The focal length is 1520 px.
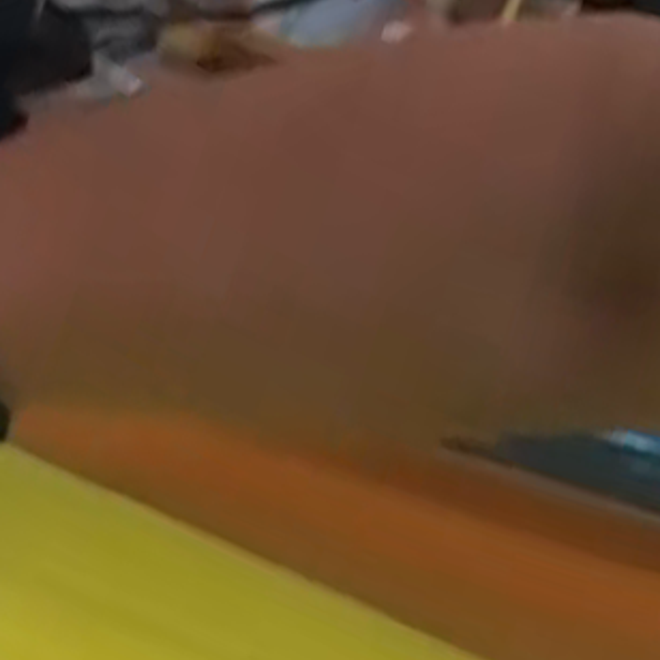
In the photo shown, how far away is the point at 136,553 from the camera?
517mm

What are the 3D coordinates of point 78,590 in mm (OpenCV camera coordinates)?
(-85, 88, 510)

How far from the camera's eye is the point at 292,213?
34.9 cm

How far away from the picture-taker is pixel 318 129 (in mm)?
333

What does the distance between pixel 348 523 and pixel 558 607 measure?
0.074 m

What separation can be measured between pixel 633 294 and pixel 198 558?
23.0cm

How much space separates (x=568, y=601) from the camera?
1.672 ft

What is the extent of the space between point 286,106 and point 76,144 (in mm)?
61

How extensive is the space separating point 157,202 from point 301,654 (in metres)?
0.187

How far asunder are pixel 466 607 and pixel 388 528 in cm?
3.7

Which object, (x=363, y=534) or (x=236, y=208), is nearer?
(x=236, y=208)

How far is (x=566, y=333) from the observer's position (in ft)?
1.152

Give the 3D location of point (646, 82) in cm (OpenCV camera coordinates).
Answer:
(6.0, -4.7, 29.2)

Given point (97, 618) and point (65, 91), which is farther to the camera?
point (97, 618)

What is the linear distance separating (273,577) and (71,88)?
0.217 m

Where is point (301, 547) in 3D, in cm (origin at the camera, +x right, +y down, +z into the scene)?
(-1.0, 7.4, 52.2)

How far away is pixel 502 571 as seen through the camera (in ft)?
1.686

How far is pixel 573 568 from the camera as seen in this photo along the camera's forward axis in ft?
1.666

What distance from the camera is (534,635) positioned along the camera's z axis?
1.675 ft

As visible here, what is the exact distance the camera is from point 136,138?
364mm

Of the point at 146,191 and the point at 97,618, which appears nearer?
the point at 146,191
